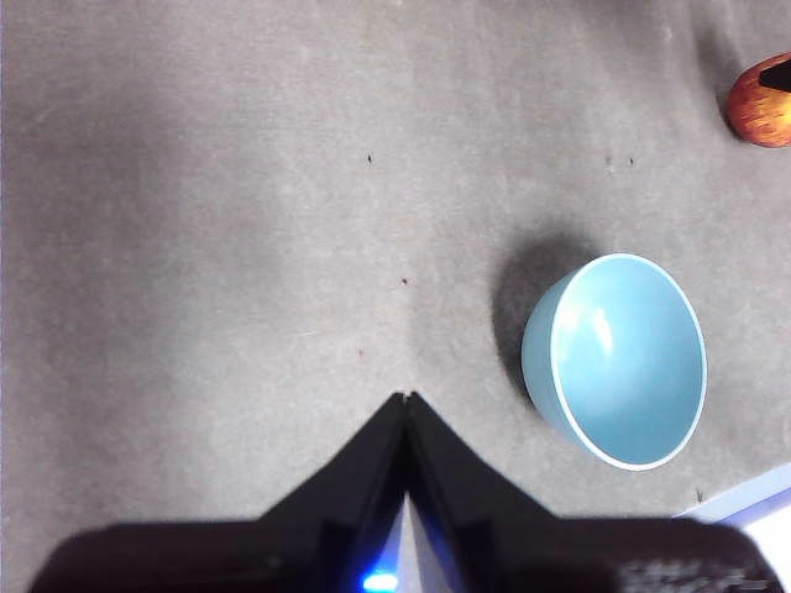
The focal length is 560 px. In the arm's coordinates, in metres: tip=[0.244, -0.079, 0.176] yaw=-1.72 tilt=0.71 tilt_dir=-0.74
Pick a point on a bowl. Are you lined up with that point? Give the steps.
Bowl: at (617, 358)
Spot straight below the gripper: (255, 426)
Gap right in the picture ≈ 0.236 m
Gap up in the picture ≈ 0.040 m
Picture right, in the arm's axes = (cos(yaw), sin(yaw)) = (cos(-1.72), sin(-1.72)) = (-0.149, -0.989)
Picture up, in the arm's axes = (-sin(yaw), cos(yaw)) = (0.989, -0.149)
Move = gap right * picture right + gap up * picture up = 0.236 * (-0.149, -0.989) + 0.040 * (0.989, -0.149) = (0.004, -0.239) m
New position = tip + move = (0.244, -0.079) + (0.004, -0.239) = (0.248, -0.318) m
Length of the move = sqrt(0.004^2 + (-0.239)^2) = 0.239 m
Lined up (within 0.02 m)? 0.239 >= 0.02, so no
